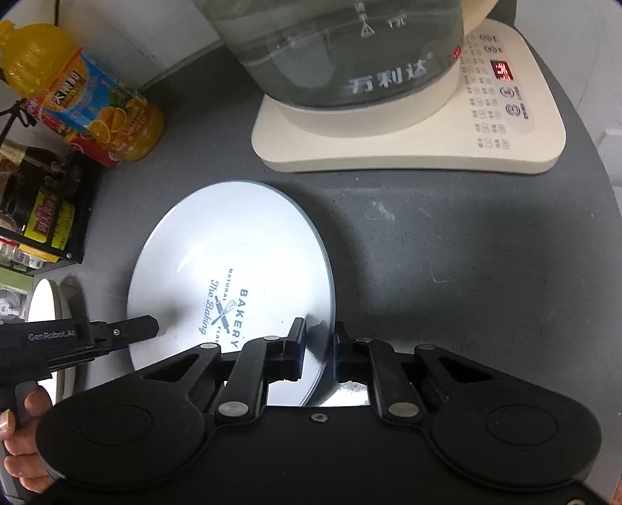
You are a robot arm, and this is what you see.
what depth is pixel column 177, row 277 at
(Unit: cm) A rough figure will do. 19 centimeters
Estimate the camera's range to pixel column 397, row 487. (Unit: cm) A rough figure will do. 4 centimeters
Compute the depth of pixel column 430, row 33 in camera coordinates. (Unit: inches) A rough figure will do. 4 inches
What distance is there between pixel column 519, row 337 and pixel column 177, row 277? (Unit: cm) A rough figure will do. 23 centimeters
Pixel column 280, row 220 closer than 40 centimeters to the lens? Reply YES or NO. YES
